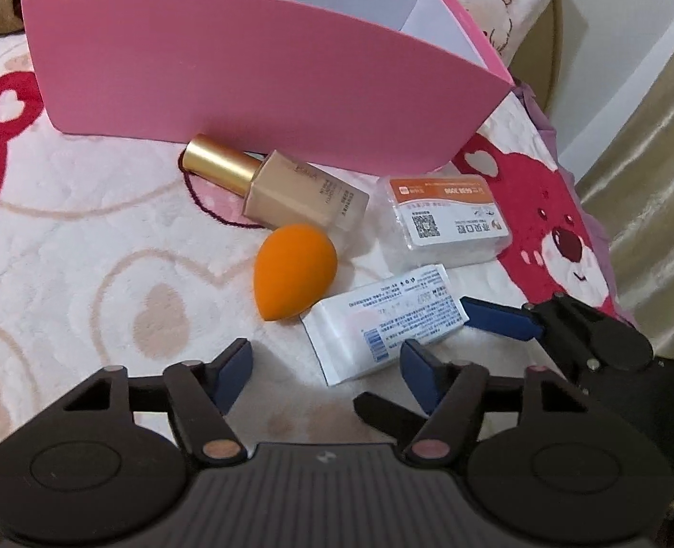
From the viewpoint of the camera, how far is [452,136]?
0.681ft

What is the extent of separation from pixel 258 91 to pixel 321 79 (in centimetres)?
3.5

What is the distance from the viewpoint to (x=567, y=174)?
0.359 m

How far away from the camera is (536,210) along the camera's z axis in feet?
0.953

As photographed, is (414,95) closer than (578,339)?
No

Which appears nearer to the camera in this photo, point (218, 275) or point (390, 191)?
point (218, 275)

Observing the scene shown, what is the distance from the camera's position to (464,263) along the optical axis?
0.758 ft

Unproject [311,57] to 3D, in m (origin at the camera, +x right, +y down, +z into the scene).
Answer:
(-0.012, -0.107, 0.154)

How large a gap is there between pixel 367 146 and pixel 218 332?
0.472ft

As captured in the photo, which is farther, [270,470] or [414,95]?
[414,95]

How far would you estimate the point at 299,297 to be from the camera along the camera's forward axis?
0.539ft

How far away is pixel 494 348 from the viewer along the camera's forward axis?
21.1cm

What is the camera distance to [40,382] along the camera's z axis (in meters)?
0.117

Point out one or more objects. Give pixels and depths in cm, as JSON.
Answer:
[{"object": "blanket", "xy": [57, 254], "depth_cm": 14.6}, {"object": "box", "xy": [248, 82], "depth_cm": 16.6}]

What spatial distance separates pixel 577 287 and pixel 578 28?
586 millimetres

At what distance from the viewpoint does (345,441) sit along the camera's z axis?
158mm

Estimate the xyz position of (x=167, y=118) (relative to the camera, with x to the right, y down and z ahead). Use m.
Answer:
(-0.100, -0.092, 0.182)

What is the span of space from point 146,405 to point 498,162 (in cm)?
33.0
